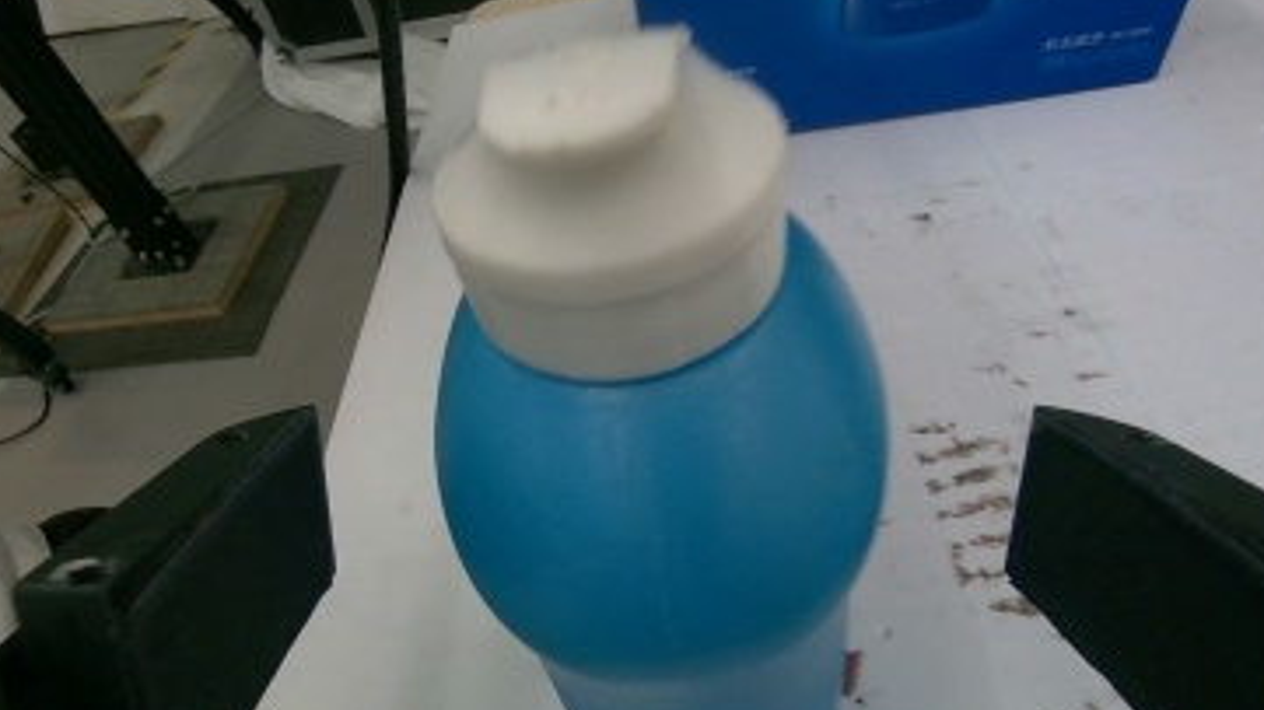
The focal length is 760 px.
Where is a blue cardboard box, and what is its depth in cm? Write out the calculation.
Position in the image: (866, 47)
Edge pixels: (712, 52), (1164, 52)
Apparent size = 1164 - 712 = 452 px
True size ~ 21.3 cm
Distance from the camera = focal length * true size / apparent size = 760 * 21.3 / 452 = 35.8 cm
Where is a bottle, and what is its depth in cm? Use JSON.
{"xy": [660, 414], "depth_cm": 7.4}
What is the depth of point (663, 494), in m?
0.075
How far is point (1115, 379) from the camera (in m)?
0.262
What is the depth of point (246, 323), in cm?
141.2
